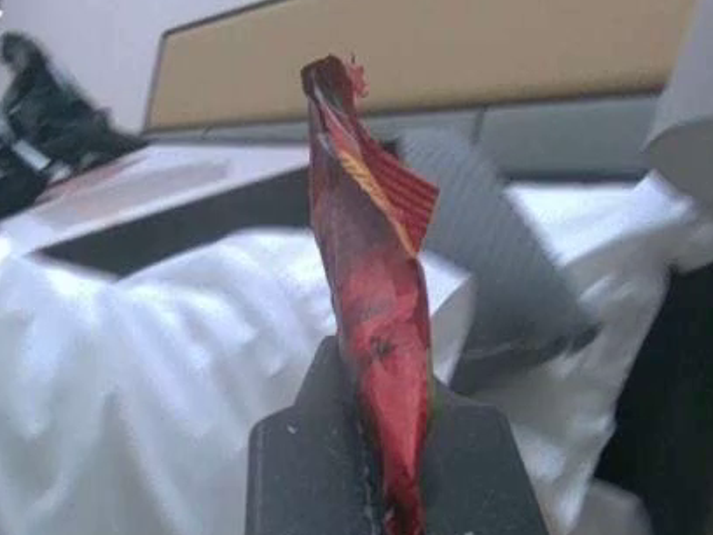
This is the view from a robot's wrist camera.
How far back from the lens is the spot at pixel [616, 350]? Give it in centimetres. Somewhere near 93.6 centimetres.
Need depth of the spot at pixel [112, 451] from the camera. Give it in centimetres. The camera is 51.1 centimetres from the spot at pixel [112, 451].
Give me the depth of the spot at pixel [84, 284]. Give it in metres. That's 0.559 metres.
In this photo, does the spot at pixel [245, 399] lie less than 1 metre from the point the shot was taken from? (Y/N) Y.
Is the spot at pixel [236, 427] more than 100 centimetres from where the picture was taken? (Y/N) N.
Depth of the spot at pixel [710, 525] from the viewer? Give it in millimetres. Around 983 millimetres.
